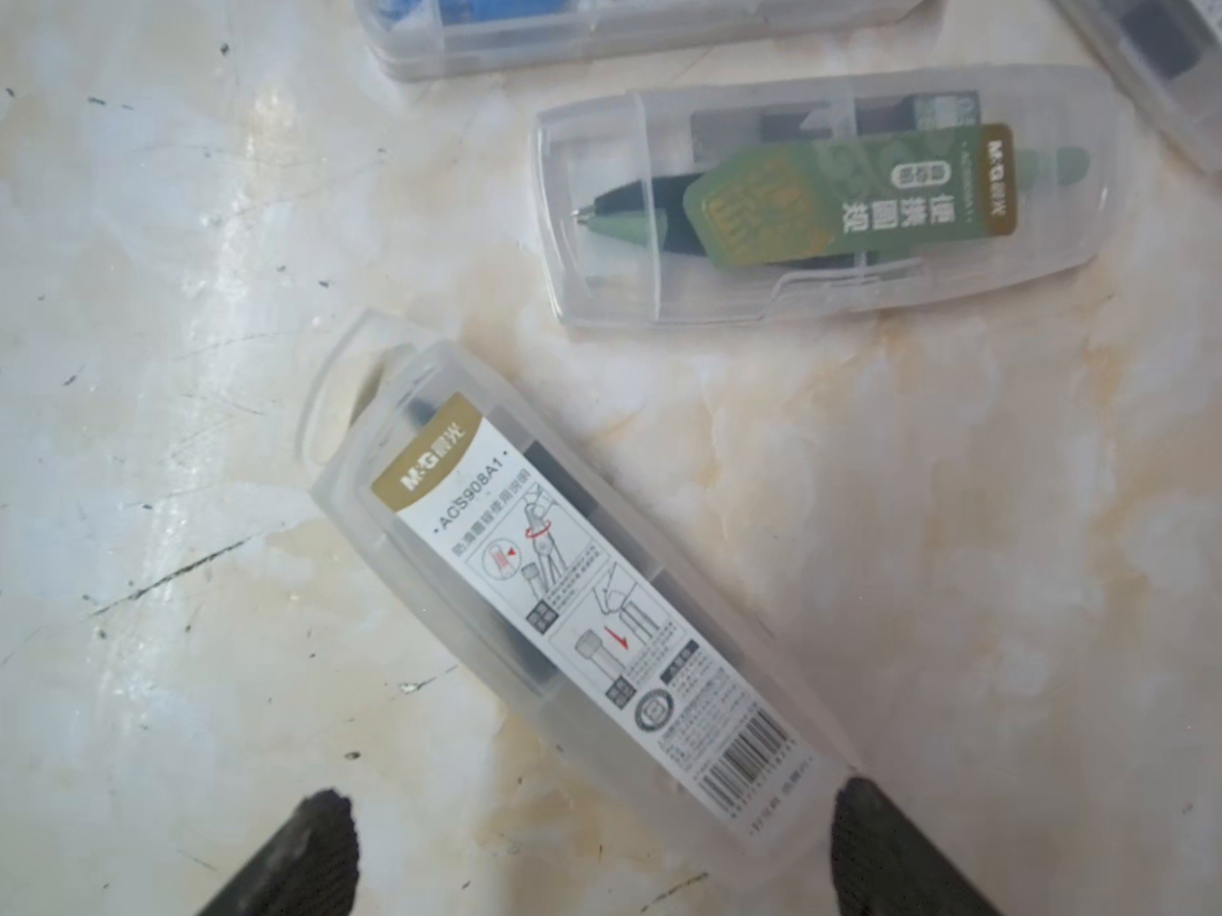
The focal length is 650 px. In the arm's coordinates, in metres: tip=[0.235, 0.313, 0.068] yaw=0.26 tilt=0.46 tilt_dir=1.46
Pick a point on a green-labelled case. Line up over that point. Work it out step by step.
Green-labelled case: at (843, 191)
Where the gripper would land: (563, 714)
Offset right in the image ≈ 0.059 m
Offset up in the image ≈ 0.103 m
Image right, in the arm's axes = (cos(yaw), sin(yaw)) = (cos(0.26), sin(0.26)) = (0.966, 0.257)
Image up, in the arm's axes = (-sin(yaw), cos(yaw)) = (-0.257, 0.966)
Move = offset right · image right + offset up · image up = 0.059 · (0.966, 0.257) + 0.103 · (-0.257, 0.966) = (0.031, 0.115) m
Target = tip + move = (0.235, 0.313) + (0.031, 0.115) = (0.266, 0.428) m
Distance to move = √(0.031² + 0.115²) = 0.119 m
Lined up before moving (within 0.02 m)? 0.119 ≥ 0.02, so no
